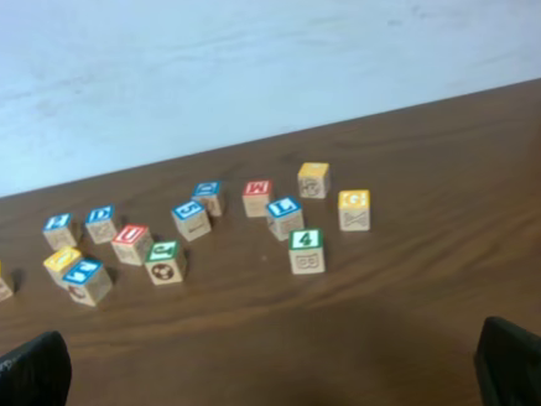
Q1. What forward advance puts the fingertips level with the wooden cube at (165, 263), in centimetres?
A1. 25.7 cm.

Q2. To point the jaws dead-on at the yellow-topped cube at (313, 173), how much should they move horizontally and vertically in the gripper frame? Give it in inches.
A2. Right: 2.1 in, down: 3.0 in.

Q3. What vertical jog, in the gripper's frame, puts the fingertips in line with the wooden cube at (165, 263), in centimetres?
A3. Down: 12.8 cm.

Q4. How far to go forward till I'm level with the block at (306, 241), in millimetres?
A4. 252 mm.

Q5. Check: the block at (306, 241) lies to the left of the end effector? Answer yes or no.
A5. No.

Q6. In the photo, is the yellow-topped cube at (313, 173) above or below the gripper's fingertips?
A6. Above.

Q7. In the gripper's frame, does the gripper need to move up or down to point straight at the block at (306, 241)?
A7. Down.

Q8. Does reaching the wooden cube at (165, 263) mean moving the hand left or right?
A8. Left.

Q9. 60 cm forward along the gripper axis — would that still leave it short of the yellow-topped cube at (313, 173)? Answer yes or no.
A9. No.

